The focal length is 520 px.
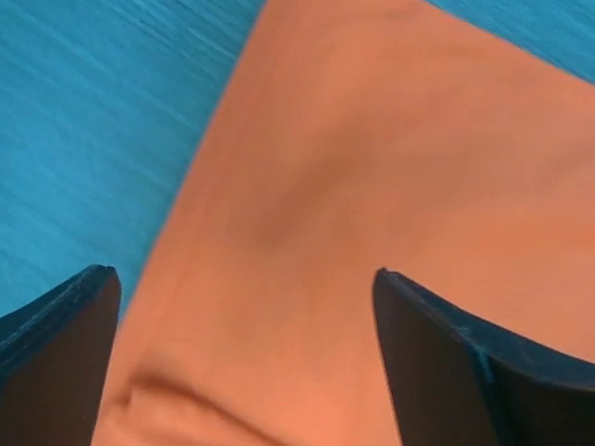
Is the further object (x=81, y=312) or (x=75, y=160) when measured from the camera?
(x=75, y=160)

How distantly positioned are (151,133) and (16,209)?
73 mm

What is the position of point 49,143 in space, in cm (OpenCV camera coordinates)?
(-11.3, -3.7, 23.0)

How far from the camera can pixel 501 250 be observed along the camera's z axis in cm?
25.2

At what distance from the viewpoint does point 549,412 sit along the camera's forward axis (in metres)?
0.063

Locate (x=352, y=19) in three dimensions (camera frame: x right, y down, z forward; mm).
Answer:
(24, -91, 234)

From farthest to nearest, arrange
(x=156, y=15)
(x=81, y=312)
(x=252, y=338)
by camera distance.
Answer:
(x=252, y=338), (x=156, y=15), (x=81, y=312)

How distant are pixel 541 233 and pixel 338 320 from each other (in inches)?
4.05

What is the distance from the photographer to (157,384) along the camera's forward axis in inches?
9.69

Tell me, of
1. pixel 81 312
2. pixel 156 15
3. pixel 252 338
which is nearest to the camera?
pixel 81 312

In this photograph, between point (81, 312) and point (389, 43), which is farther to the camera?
point (389, 43)

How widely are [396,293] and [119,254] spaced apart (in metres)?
0.156

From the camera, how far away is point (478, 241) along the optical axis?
251 millimetres

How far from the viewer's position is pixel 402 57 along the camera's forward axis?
0.780 ft

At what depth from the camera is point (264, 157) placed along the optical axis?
239mm

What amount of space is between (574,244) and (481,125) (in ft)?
0.236

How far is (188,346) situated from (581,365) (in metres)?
0.192

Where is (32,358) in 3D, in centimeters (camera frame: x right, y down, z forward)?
(-4.5, 2.3, 8.5)

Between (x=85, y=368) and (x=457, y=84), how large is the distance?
0.199 metres

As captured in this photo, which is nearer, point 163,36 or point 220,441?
point 163,36

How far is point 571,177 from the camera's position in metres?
0.250

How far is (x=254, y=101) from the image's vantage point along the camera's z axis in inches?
9.26

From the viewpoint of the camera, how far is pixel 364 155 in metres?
0.242
